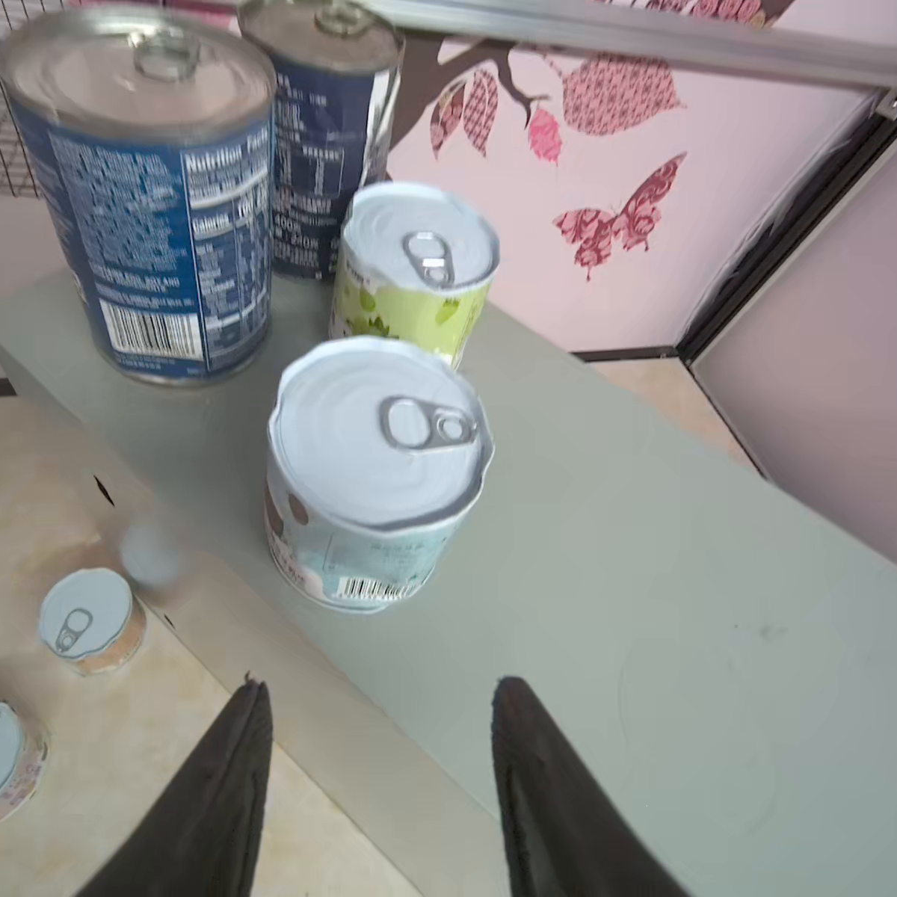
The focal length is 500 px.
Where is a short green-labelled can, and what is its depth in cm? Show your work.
Location: (416, 244)
Endpoints: (340, 252), (488, 287)
Apparent size = sqrt((488 - 340)^2 + (287 - 252)^2) = 152 px
Physical size: about 6.6 cm
Depth = focal length * physical size / apparent size = 500 * 6.6 / 152 = 21.7 cm
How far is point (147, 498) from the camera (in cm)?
21.4
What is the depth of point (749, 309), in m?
0.826
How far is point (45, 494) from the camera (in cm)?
55.1
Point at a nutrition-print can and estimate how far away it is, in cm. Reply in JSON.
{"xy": [142, 95], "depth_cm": 15.7}
